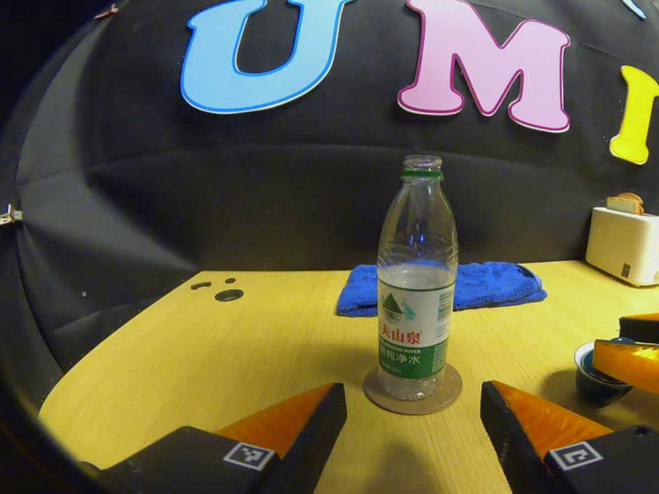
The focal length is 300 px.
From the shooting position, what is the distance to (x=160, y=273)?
1.887 ft

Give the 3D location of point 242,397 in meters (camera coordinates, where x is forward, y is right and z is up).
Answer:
(0.247, -0.096, -0.164)

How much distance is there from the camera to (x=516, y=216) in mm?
470

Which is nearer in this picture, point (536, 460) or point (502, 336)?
point (536, 460)

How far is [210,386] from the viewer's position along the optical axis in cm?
26.1

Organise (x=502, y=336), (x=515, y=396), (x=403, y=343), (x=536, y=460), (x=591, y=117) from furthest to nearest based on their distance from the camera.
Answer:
(x=591, y=117) > (x=502, y=336) > (x=403, y=343) > (x=515, y=396) > (x=536, y=460)

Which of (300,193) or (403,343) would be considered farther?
(300,193)

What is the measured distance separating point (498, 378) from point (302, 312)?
279 millimetres

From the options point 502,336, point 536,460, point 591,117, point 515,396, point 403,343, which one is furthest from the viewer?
point 591,117

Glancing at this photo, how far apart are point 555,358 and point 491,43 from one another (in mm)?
565

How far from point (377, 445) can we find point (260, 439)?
0.460 feet

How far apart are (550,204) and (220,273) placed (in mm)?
699

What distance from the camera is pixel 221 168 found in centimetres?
47.4

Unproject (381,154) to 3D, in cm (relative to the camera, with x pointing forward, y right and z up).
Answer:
(44.1, 7.7, 16.8)

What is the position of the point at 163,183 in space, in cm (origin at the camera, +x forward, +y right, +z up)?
(49.5, -33.4, 13.5)

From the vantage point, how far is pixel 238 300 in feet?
1.524

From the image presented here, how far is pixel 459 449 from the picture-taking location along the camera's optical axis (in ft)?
0.510

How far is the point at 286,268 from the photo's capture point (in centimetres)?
57.0

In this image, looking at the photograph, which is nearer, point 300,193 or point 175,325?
point 175,325

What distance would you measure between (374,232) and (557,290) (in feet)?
1.142

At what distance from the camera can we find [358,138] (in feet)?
1.417

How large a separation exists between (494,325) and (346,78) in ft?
1.531

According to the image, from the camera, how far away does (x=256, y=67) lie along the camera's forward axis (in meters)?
0.389
